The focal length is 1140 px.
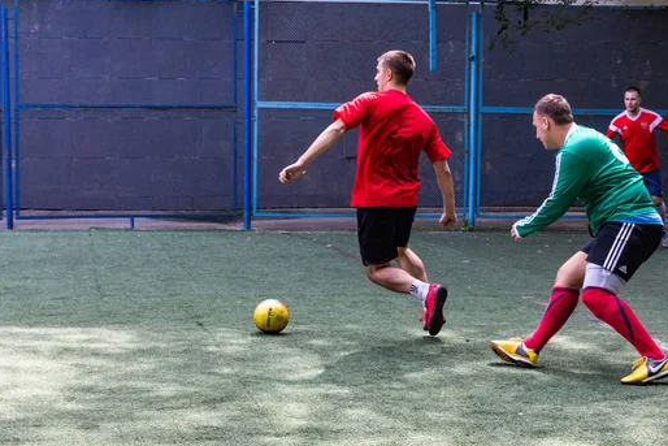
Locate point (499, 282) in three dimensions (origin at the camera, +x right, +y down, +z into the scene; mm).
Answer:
(1498, 541, 10290)

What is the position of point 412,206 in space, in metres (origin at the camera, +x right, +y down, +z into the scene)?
(0.51, -0.11, 7.40)

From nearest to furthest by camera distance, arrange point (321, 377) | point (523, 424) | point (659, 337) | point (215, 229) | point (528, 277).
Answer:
point (523, 424) → point (321, 377) → point (659, 337) → point (528, 277) → point (215, 229)

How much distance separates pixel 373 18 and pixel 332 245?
5.12 metres

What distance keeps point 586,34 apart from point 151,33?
665 cm

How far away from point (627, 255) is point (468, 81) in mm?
10156

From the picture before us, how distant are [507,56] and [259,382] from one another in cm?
1253

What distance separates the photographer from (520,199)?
57.1 feet

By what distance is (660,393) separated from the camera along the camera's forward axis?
5.68 meters

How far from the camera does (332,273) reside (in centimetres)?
1076

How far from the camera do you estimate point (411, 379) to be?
19.6 ft

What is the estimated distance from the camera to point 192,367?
6.22 m

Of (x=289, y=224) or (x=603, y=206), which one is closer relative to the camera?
(x=603, y=206)

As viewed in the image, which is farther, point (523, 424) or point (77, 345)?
point (77, 345)

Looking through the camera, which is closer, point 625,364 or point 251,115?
point 625,364

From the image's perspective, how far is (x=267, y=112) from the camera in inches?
688

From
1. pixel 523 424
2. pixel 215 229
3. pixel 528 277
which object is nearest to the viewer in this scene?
pixel 523 424

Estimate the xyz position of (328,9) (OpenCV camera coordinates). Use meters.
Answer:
(-0.09, -3.21, 17.19)

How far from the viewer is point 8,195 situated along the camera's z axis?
14.9 metres

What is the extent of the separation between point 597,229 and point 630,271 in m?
0.31

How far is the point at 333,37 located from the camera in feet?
56.9

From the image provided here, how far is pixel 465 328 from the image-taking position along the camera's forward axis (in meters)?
7.67

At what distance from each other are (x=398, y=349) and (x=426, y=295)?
45 centimetres
